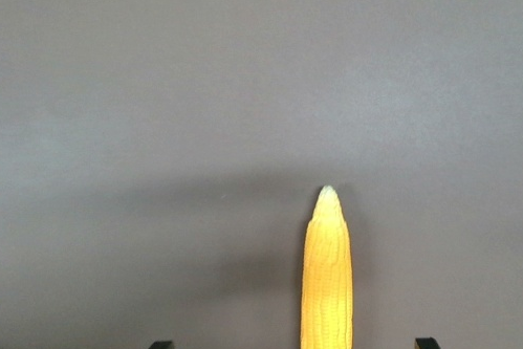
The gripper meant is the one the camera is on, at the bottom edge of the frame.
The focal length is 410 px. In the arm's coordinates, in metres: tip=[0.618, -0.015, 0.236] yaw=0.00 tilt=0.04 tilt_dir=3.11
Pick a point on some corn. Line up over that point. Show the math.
Corn: at (326, 333)
Spot straight below the gripper: (317, 238)
Offset right in the image ≈ 0.008 m
Offset up in the image ≈ -0.087 m
Image right, in the arm's axes = (cos(yaw), sin(yaw)) = (cos(0.00), sin(0.00)) = (1.000, 0.000)
Image up, in the arm's axes = (-sin(yaw), cos(yaw)) = (0.000, 1.000)
Move = offset right * image right + offset up * image up = 0.008 * (1.000, 0.000) + (-0.087) * (0.000, 1.000) = (0.008, -0.087) m
Goal = tip + move = (0.618, -0.015) + (0.008, -0.087) = (0.626, -0.102) m
Length of the move = sqrt(0.008^2 + (-0.087)^2) = 0.087 m
Already lined up (within 0.02 m)? 0.087 >= 0.02, so no
